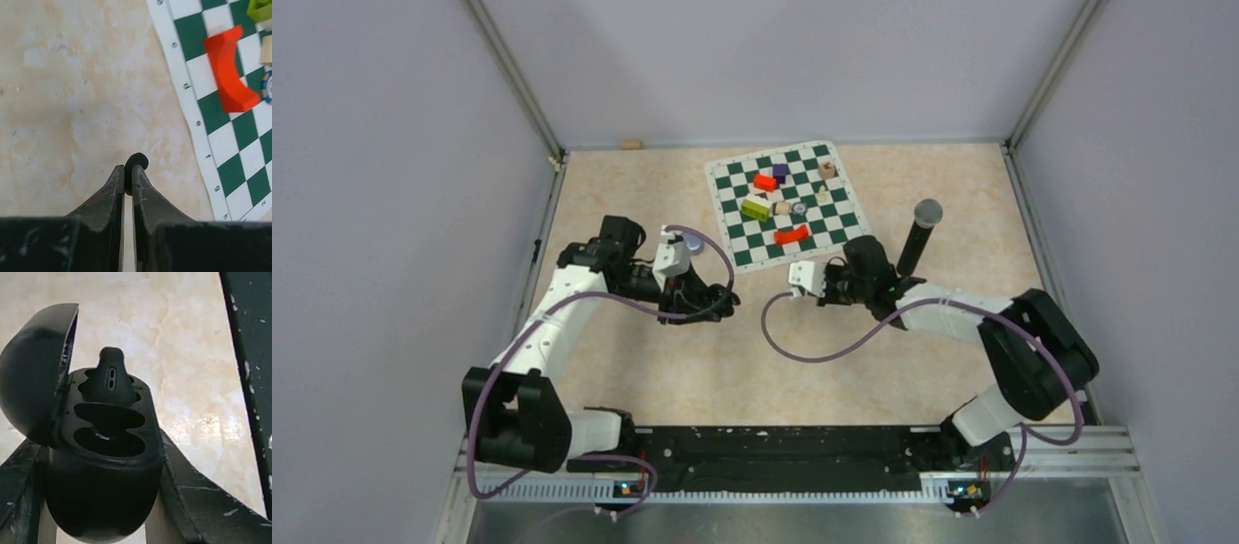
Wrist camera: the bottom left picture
3D dist point (141, 505) to the black charging case at (101, 503) - 9 millimeters
distance camera to the black charging case at (101, 503) - 94 millimeters
3D distance between point (207, 527) and point (260, 521) - 10 millimeters
closer to viewer point (243, 428) vs point (207, 527) - point (207, 527)
range to point (136, 287) - 416 millimeters
point (141, 505) camera range - 99 millimeters
dist point (227, 285) to point (243, 428) - 135 millimeters
Distance (point (136, 287), point (11, 282)) - 104 millimeters
